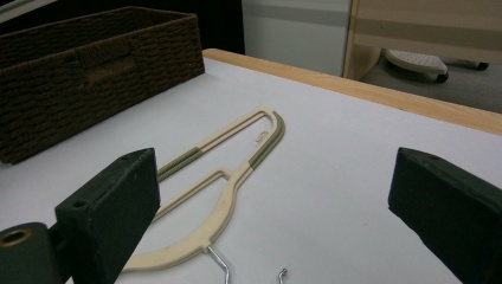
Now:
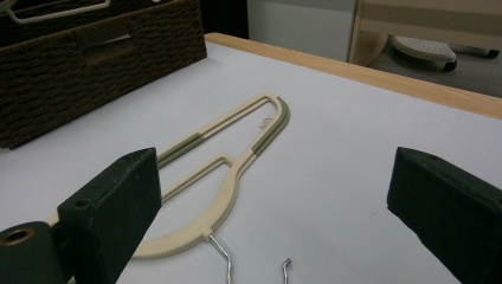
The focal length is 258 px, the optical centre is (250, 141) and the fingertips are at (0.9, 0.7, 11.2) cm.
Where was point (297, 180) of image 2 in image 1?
[293, 191]
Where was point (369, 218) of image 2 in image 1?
[366, 225]
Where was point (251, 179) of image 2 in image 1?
[248, 191]
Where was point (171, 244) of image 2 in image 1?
[170, 256]
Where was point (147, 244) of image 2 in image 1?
[147, 256]
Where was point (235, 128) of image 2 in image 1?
[232, 142]
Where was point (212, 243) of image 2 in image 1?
[211, 254]
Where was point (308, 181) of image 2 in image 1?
[304, 192]
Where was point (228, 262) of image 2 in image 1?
[226, 273]
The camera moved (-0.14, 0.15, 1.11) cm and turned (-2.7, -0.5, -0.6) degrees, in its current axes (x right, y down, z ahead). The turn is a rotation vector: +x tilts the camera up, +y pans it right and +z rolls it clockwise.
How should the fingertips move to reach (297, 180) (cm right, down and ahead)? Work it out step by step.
In image 1: (293, 191)
Lens distortion: small
Corrected for the turn = (293, 191) rotated by (2.7, 0.5, 0.6) degrees = (295, 179)
Disparity in x = 295 - 297 = -2 px, too small to triangulate
Estimated depth: about 27.3 cm
Right of the camera = (x - centre x) * depth / focal length = (297 - 250) * 27.3 / 258 = 5.0 cm
Down from the camera = (y - centre y) * depth / focal length = (180 - 141) * 27.3 / 258 = 4.1 cm
Offset = (right, down, depth) - fingertips = (5.0, 4.1, 27.3) - (0.9, 0.7, 11.2) = (4.1, 3.4, 16.1) cm
Would closing now pinch that exact spot? no
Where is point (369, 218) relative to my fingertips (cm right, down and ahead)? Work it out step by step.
In image 1: (366, 225)
Lens distortion: small
Corrected for the turn = (366, 225) rotated by (2.7, 0.5, 0.6) degrees = (366, 213)
Disparity in y = 213 - 218 = -5 px, too small to triangulate
Estimated depth: about 23.2 cm
Right of the camera = (x - centre x) * depth / focal length = (369 - 250) * 23.2 / 258 = 10.7 cm
Down from the camera = (y - centre y) * depth / focal length = (218 - 141) * 23.2 / 258 = 6.9 cm
Offset = (right, down, depth) - fingertips = (10.7, 6.9, 23.2) - (0.9, 0.7, 11.2) = (9.8, 6.2, 12.0) cm
Would closing now pinch that exact spot? no
